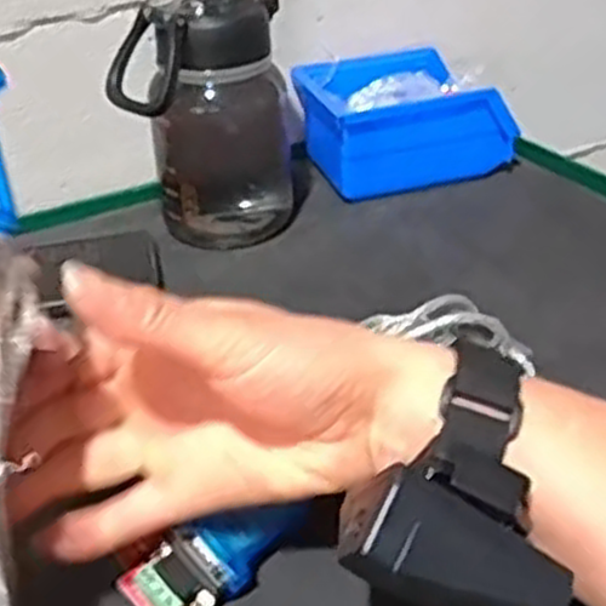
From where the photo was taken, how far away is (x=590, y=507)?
320 millimetres

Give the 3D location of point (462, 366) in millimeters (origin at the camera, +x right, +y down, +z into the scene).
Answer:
(56, 22, 336)

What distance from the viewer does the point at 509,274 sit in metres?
0.553

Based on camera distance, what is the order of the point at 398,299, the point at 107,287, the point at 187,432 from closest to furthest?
the point at 107,287 → the point at 187,432 → the point at 398,299

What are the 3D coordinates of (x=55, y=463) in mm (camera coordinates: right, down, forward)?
(-92, 59, 356)

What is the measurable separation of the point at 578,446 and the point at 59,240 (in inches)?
15.83

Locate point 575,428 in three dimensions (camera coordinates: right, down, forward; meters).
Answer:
(0.093, 0.042, 0.329)

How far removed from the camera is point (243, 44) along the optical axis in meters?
0.558

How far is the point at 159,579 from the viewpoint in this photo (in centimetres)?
35.7

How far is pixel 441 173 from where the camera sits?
26.62 inches

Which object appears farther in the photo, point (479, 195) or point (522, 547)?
point (479, 195)

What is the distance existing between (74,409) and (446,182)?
390mm

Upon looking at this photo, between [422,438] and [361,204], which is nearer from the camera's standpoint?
[422,438]

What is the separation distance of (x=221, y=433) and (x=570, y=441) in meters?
0.122

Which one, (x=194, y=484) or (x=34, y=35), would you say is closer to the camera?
(x=194, y=484)

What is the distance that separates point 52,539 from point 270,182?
1.085 feet

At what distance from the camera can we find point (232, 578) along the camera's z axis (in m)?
0.364

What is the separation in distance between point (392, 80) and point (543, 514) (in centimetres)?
42.8

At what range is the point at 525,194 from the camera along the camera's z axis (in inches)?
25.04

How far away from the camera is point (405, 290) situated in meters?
0.572

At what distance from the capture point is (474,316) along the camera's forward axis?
1.443 ft

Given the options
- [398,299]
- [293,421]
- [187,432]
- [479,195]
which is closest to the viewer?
[293,421]

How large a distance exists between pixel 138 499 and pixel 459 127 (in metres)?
0.401
